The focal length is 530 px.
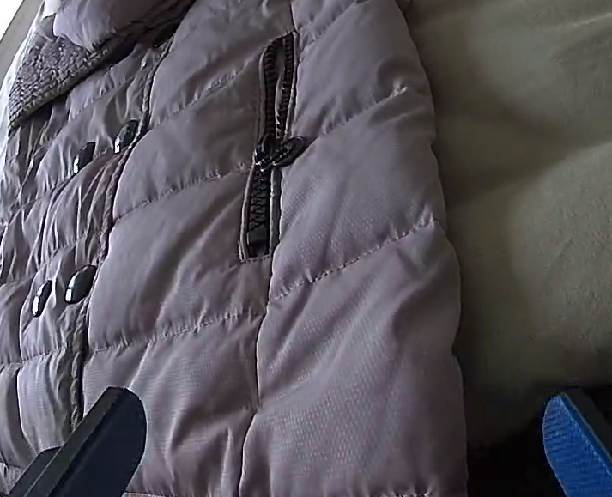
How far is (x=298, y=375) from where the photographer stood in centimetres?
17.4

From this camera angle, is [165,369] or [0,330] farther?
[0,330]

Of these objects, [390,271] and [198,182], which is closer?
[390,271]

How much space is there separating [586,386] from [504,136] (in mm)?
94

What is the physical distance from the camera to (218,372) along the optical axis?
0.666ft

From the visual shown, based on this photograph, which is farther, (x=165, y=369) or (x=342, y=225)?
(x=165, y=369)

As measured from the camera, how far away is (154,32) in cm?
42.2

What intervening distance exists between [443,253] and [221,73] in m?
0.197

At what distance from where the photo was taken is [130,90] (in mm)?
379

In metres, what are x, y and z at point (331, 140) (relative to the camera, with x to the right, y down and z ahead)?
(0.010, -0.044, 0.214)

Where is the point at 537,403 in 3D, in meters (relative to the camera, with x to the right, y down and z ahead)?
(0.068, 0.046, 0.142)

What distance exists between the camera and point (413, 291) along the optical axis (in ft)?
0.515

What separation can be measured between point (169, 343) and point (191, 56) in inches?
7.79

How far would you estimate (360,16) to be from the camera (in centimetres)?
23.2

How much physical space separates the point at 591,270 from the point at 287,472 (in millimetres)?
114

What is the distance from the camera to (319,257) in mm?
191

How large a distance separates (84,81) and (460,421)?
46.7 cm

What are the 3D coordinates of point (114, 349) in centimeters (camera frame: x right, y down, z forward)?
(-9.9, 5.2, 25.7)

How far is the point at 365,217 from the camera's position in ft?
0.608

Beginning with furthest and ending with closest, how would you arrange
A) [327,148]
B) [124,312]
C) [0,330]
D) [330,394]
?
[0,330] > [124,312] > [327,148] > [330,394]

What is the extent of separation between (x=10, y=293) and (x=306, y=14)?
309 millimetres

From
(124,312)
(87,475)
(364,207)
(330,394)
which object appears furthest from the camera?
(124,312)

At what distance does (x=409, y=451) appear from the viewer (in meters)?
0.133
